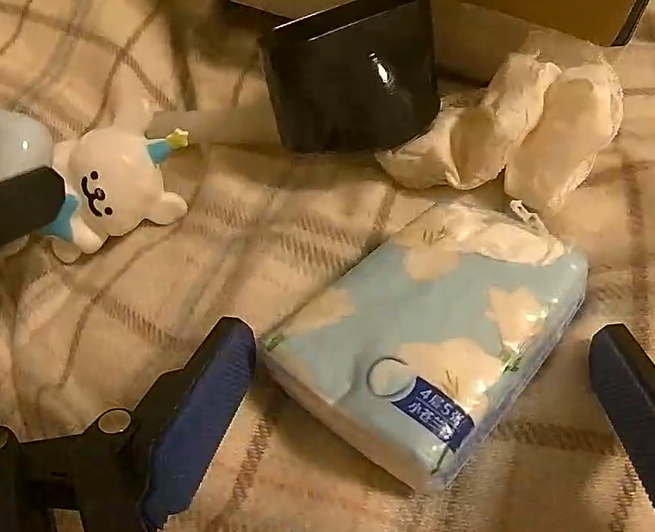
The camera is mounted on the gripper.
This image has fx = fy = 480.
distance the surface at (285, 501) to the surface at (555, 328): 8 cm
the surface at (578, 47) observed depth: 16 cm
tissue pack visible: 1
